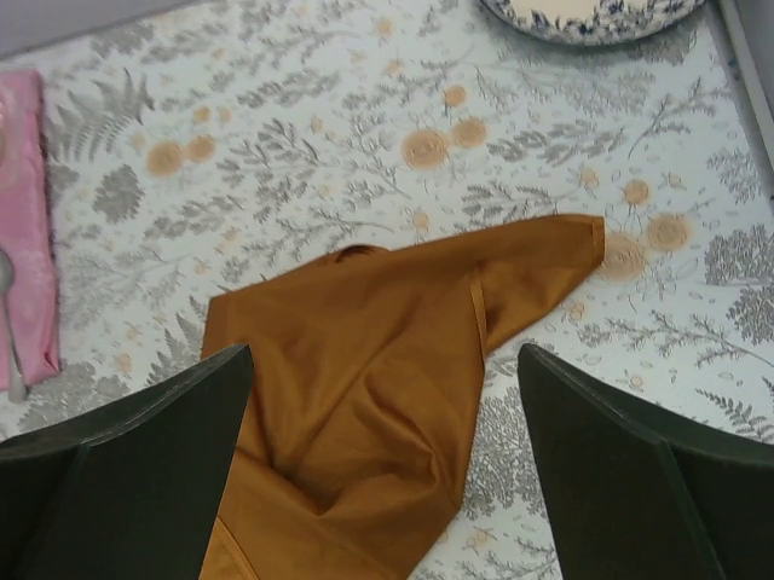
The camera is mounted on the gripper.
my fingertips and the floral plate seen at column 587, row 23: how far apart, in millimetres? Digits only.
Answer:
390
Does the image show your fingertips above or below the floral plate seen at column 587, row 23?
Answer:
below
